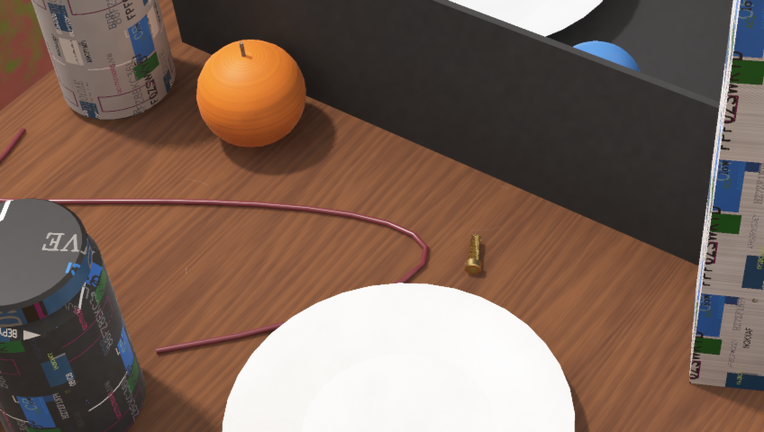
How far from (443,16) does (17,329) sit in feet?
0.937

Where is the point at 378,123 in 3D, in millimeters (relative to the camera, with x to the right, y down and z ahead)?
(-2, -57, 876)

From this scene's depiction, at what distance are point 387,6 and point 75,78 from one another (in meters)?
0.211

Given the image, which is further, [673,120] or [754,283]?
[673,120]

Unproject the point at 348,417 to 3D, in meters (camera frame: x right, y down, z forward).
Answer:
(-0.017, 0.104, 0.730)

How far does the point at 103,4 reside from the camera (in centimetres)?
83.0

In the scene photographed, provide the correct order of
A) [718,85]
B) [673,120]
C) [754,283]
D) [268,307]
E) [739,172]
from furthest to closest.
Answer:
[718,85], [268,307], [673,120], [754,283], [739,172]

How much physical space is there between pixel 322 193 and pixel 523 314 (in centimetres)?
15.0

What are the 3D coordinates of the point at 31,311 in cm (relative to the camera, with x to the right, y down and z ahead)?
(-15.9, 4.3, 64.2)

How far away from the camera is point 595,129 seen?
0.759 meters

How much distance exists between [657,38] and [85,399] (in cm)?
43.8

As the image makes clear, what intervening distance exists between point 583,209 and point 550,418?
15.1cm

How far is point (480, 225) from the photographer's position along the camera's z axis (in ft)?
2.681

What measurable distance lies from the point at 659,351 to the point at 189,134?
32.6 cm

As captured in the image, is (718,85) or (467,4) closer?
(718,85)

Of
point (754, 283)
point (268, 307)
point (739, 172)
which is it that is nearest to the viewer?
point (739, 172)

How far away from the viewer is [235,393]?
73.1 cm

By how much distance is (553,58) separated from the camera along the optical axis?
0.742 metres

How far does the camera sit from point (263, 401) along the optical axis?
28.77 inches

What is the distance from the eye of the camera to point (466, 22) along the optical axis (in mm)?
765

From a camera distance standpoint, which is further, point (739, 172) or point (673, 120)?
point (673, 120)

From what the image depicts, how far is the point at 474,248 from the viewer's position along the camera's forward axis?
796mm

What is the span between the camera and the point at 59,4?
2.716 ft
